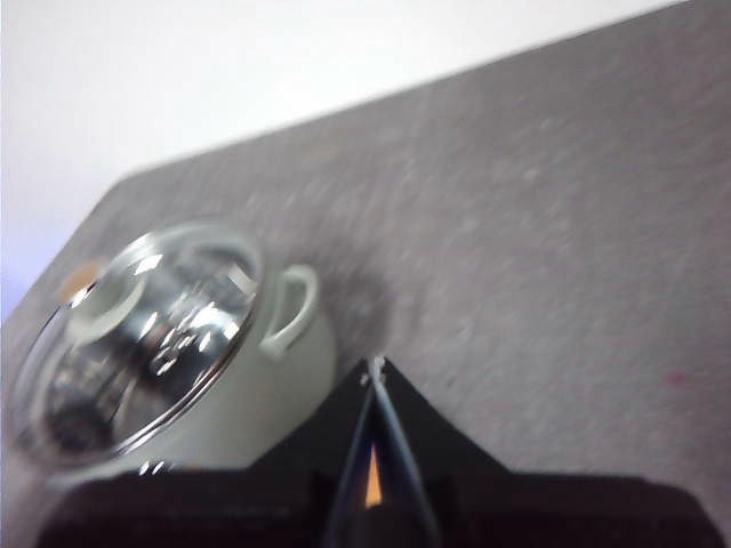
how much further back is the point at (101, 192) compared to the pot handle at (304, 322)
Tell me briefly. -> Around 70.3 cm, I think.
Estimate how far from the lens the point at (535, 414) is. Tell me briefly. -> Depth: 37.1 cm.
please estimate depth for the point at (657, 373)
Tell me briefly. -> Looks like 35.4 cm.
